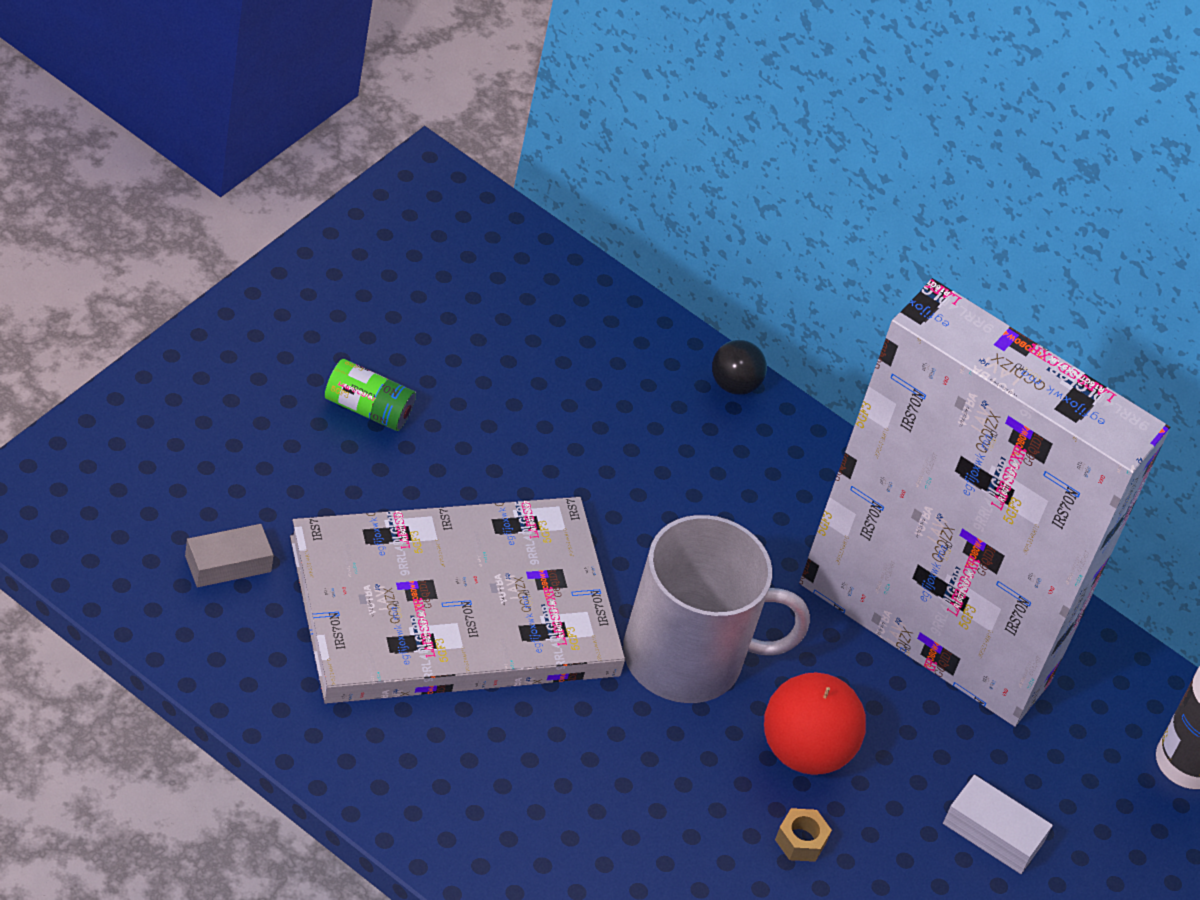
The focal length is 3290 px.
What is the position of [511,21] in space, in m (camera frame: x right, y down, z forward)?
(-0.111, -0.539, 4.141)

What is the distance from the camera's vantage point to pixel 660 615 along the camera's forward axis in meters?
2.313

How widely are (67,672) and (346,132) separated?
2.831ft

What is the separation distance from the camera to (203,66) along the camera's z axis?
373.9 centimetres

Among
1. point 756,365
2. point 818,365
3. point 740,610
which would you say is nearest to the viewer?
point 740,610

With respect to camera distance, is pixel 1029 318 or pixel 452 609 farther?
pixel 1029 318

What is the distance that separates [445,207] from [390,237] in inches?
2.28

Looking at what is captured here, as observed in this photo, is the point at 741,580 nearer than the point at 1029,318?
Yes

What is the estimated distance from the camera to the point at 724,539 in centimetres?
235.8

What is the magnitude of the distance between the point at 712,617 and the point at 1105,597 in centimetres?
59.0

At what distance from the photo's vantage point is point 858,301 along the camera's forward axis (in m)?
2.756

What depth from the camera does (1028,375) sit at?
2.216m

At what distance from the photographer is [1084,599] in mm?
2333

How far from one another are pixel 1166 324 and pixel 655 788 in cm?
56.8

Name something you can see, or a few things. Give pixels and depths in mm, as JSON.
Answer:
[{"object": "ball", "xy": [739, 367], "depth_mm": 2533}, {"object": "box", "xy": [979, 500], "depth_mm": 2283}]

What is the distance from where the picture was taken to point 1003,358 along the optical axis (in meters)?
2.222

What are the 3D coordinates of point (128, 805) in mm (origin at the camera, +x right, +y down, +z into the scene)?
(-476, 359, 3329)

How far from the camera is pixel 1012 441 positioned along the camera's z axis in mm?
2228
